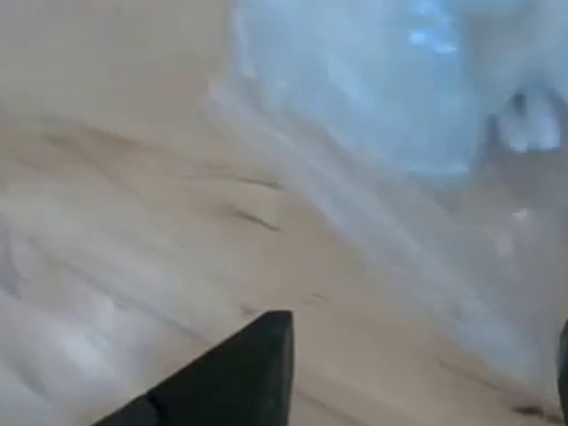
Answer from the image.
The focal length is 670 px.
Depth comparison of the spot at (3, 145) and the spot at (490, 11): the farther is the spot at (3, 145).
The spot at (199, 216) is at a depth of 18.9cm.
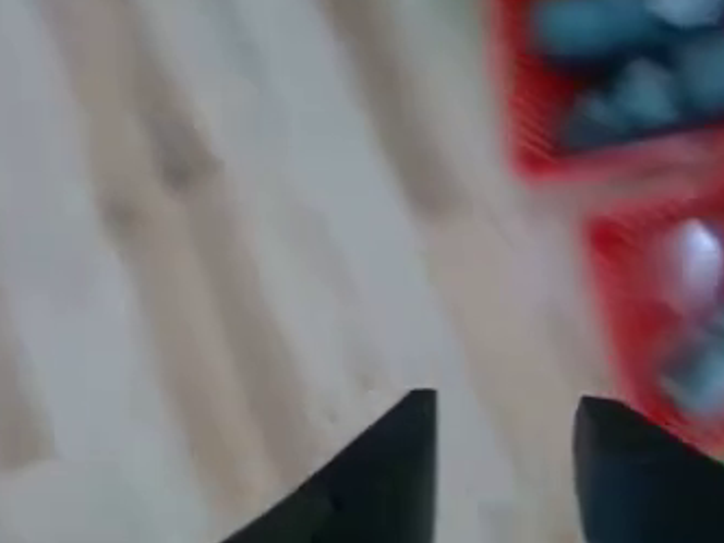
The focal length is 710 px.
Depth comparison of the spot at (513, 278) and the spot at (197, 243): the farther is the spot at (197, 243).
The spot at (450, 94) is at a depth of 38.7cm.
